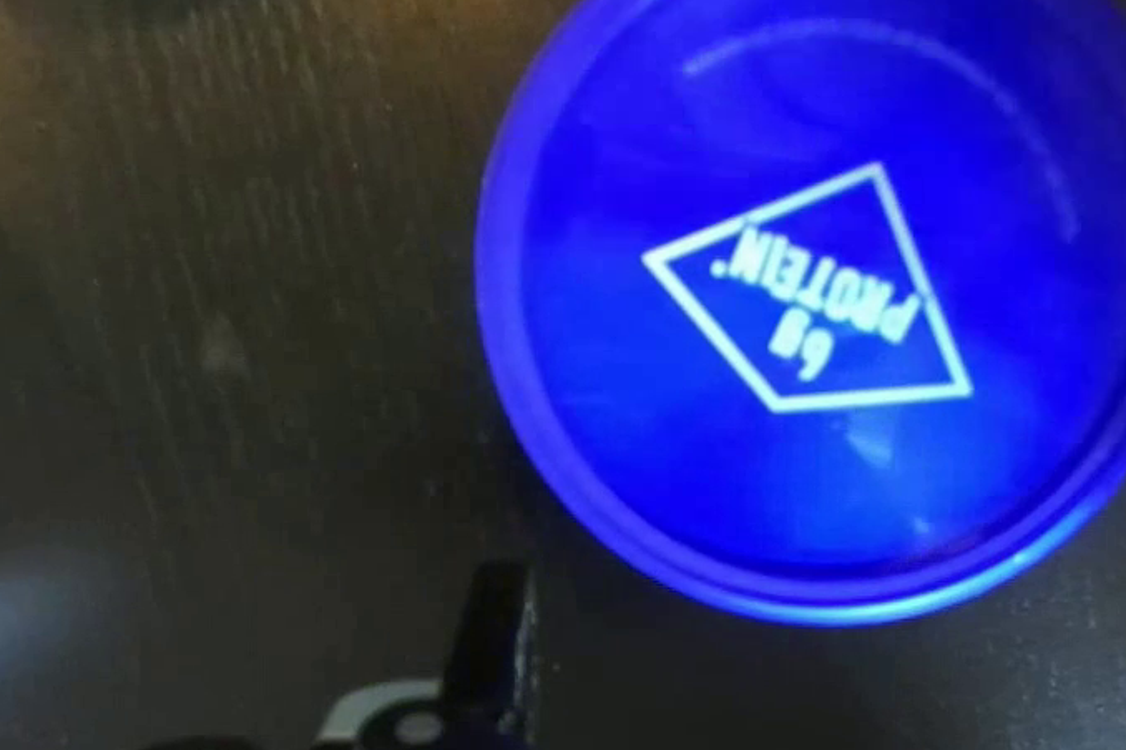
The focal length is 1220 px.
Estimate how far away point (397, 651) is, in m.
0.219
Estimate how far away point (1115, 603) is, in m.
0.221
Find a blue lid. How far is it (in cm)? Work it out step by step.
Pixel: (839, 238)
Edges: (585, 0), (1095, 510)
Apparent size = sqrt((1095 - 585)^2 + (510 - 0)^2) = 721 px
Physical size ≈ 8.6 cm
Depth = focal length * physical size / apparent size = 1220 * 8.6 / 721 = 14.6 cm
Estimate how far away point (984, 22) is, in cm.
14.0
